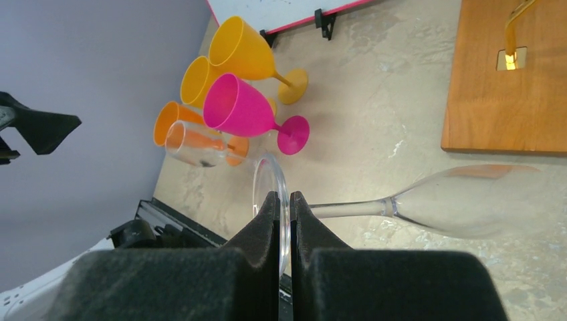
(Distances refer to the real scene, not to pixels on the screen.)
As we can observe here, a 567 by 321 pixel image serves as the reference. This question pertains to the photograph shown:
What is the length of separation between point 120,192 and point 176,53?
435 millimetres

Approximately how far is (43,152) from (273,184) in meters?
0.400

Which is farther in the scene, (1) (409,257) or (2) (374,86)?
(2) (374,86)

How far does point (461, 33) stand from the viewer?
361mm

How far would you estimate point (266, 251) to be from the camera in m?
0.074

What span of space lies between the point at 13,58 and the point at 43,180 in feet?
0.898

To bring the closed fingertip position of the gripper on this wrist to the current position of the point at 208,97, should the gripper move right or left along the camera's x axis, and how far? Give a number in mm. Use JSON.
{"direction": "left", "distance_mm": 121}

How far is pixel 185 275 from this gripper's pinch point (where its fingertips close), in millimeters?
118

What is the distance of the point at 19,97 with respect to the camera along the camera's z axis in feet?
2.078

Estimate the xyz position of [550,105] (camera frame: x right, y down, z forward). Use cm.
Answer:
(26.2, -6.0, 28.7)

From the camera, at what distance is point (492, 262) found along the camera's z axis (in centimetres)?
30.4

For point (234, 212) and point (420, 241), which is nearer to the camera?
point (420, 241)

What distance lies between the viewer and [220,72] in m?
0.458

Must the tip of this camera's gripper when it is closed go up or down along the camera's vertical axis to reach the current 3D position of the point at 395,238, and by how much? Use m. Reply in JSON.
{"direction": "down", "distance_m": 0.079}

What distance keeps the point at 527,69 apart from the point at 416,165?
0.154 metres

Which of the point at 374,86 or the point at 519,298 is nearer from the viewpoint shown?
the point at 519,298

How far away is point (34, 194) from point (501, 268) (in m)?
0.906

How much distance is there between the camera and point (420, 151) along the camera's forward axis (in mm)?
379

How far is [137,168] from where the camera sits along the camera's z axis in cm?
83.6

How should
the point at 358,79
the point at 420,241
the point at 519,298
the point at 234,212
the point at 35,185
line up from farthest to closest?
the point at 35,185, the point at 234,212, the point at 358,79, the point at 420,241, the point at 519,298

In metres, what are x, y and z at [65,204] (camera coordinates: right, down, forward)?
(-0.565, 0.100, 0.724)

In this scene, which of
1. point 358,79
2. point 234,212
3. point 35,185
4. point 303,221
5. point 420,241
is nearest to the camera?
point 303,221

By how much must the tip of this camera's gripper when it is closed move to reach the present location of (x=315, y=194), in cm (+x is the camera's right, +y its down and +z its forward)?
(4.4, 3.2, 32.2)

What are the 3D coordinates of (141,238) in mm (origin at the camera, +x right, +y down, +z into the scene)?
(-285, 141, 557)

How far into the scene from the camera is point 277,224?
0.320 feet

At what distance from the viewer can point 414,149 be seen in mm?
385

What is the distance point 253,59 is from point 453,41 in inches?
11.16
